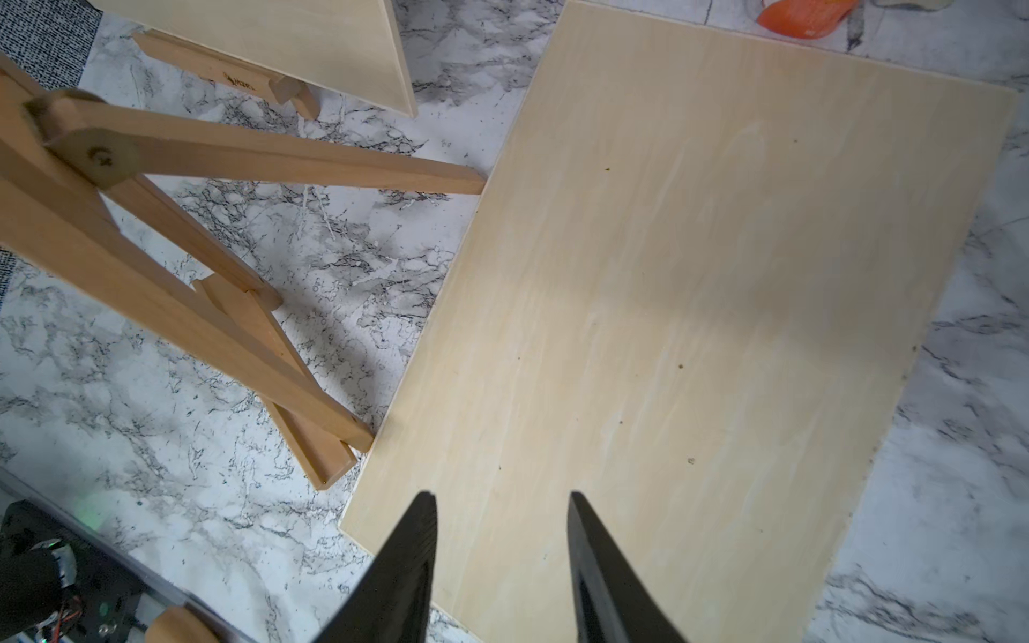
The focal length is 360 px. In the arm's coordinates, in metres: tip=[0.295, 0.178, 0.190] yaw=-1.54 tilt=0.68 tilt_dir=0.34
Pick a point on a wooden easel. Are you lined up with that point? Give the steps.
Wooden easel: pixel (76, 143)
Going straight down, the gripper lands at: (560, 430)
Gap right in the picture ≈ -0.150 m
Gap up in the picture ≈ 0.109 m
Picture right, in the arm's axes = (cos(yaw), sin(yaw)) = (cos(-1.54), sin(-1.54)) = (0.031, -1.000)
Picture up, in the arm's axes = (-sin(yaw), cos(yaw)) = (1.000, 0.031)
Move = gap right × picture right + gap up × picture up = -0.150 × (0.031, -1.000) + 0.109 × (1.000, 0.031) = (0.104, 0.153) m
New position = tip + move = (0.295, 0.178) + (0.104, 0.153) = (0.399, 0.331) m
Distance to move = √(0.104² + 0.153²) = 0.185 m
Lined up (within 0.02 m)? 0.185 ≥ 0.02, so no
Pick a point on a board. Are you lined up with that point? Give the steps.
Board: pixel (670, 340)
Going straight down, the gripper lands at: (560, 430)
Gap right in the picture ≈ 0.079 m
Gap up in the picture ≈ 0.061 m
Picture right, in the arm's axes = (cos(yaw), sin(yaw)) = (cos(-1.54), sin(-1.54)) = (0.031, -1.000)
Picture up, in the arm's axes = (-sin(yaw), cos(yaw)) = (1.000, 0.031)
Move = gap right × picture right + gap up × picture up = 0.079 × (0.031, -1.000) + 0.061 × (1.000, 0.031) = (0.063, -0.077) m
New position = tip + move = (0.295, 0.178) + (0.063, -0.077) = (0.358, 0.101) m
Distance to move = √(0.063² + (-0.077)²) = 0.099 m
Lined up (within 0.02 m)? 0.099 ≥ 0.02, so no
